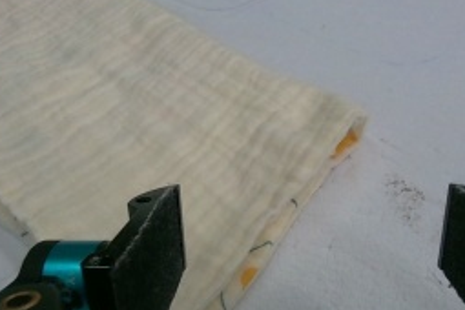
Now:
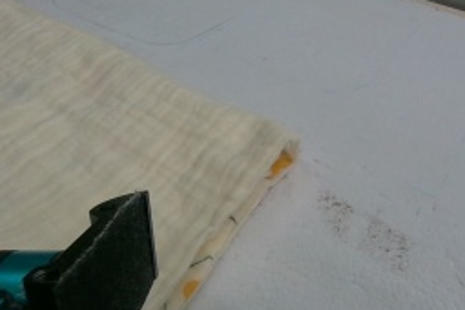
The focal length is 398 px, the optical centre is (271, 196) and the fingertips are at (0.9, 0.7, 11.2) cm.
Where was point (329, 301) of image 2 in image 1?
[399, 299]
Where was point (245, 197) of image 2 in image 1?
[309, 178]
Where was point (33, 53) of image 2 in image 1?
[82, 16]
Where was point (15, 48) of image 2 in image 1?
[64, 10]
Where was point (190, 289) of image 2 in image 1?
[248, 276]
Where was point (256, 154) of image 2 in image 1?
[321, 130]
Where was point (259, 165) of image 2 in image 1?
[326, 142]
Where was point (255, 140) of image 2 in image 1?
[318, 115]
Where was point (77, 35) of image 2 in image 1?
out of view
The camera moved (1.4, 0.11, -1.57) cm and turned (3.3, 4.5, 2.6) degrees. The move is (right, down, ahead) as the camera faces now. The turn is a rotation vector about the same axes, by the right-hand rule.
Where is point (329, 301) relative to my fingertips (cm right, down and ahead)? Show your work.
Match in image 1: (399, 299)
Lens distortion: small
With the camera's turn undone = (399, 299) rotated by (-3.3, -4.5, -2.6) degrees = (372, 316)
Disparity in x = 372 - 329 = 43 px
Pixels from centre = 372 - 271 = 101 px
Depth = (focal length * move right - pixels from centre * move ahead) / disparity = (398 * 1.4 - 101 * (-1.57)) / 43 = (557.2 - (-158.57)) / 43 = 715.77 / 43 = 16.6 cm
Right of the camera = (x - centre x) * depth / focal length = (329 - 271) * 16.6 / 398 = 2.4 cm
Down from the camera = (y - centre y) * depth / focal length = (301 - 196) * 16.6 / 398 = 4.4 cm
Offset = (right, down, depth) - fingertips = (2.4, 4.4, 16.6) - (0.9, 0.7, 11.2) = (1.5, 3.7, 5.4) cm
Would the fingertips close on that exact spot? no
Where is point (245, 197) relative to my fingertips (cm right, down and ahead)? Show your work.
Match in image 1: (309, 178)
Lens distortion: small
With the camera's turn undone = (309, 178) rotated by (-3.3, -4.5, -2.6) degrees = (277, 200)
Disparity in x = 277 - 245 = 32 px
Pixels from centre = 277 - 271 = 6 px
Depth = (focal length * move right - pixels from centre * move ahead) / disparity = (398 * 1.4 - 6 * (-1.57)) / 32 = (557.2 - (-9.42)) / 32 = 566.62 / 32 = 17.7 cm
Right of the camera = (x - centre x) * depth / focal length = (245 - 271) * 17.7 / 398 = -1.2 cm
Down from the camera = (y - centre y) * depth / focal length = (197 - 196) * 17.7 / 398 = 0.0 cm
Offset = (right, down, depth) - fingertips = (-1.2, 0.0, 17.7) - (0.9, 0.7, 11.2) = (-2.1, -0.7, 6.5) cm
Would the fingertips close on that exact spot? no
